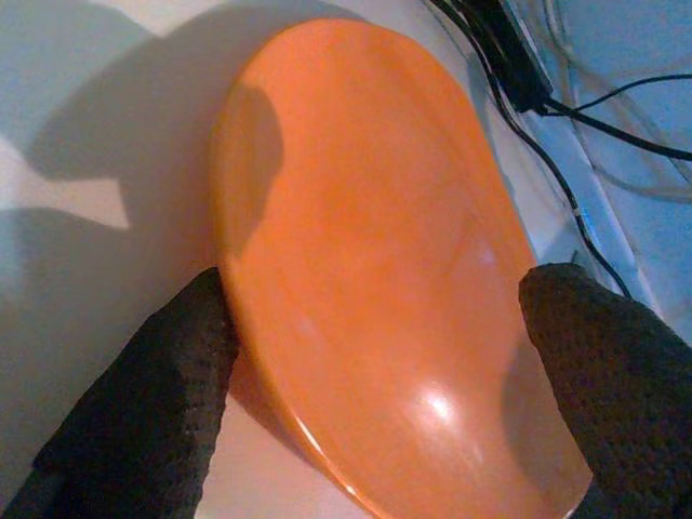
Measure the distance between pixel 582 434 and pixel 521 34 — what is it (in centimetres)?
42.3

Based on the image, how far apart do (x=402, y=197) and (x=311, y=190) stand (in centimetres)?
6.1

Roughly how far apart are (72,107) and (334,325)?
0.085m

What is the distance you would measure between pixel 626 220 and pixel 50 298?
1.665 feet

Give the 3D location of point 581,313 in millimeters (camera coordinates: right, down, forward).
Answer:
(43, 9, 80)

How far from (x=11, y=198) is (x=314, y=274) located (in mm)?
70

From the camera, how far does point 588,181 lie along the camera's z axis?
45.0 cm

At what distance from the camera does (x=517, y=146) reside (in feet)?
1.263

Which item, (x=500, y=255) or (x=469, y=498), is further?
(x=500, y=255)

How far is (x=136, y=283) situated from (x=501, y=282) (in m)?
0.171

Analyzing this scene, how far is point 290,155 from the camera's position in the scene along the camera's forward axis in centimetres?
12.3

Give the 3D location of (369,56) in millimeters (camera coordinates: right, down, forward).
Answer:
(8, -80, 167)

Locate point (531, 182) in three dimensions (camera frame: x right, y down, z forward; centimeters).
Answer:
(16.1, -7.3, 38.2)

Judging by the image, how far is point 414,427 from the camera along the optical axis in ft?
0.455

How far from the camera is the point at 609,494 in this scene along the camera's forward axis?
0.069m

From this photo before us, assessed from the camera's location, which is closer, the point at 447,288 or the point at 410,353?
the point at 410,353

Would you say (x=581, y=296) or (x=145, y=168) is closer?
(x=581, y=296)

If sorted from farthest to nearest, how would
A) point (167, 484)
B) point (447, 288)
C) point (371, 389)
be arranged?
point (447, 288), point (371, 389), point (167, 484)

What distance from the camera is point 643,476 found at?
63mm

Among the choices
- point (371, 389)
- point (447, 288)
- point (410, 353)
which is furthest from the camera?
point (447, 288)

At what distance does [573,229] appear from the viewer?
1.442 feet

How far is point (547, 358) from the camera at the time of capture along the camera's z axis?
90 millimetres

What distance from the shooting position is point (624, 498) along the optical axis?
6.6 centimetres
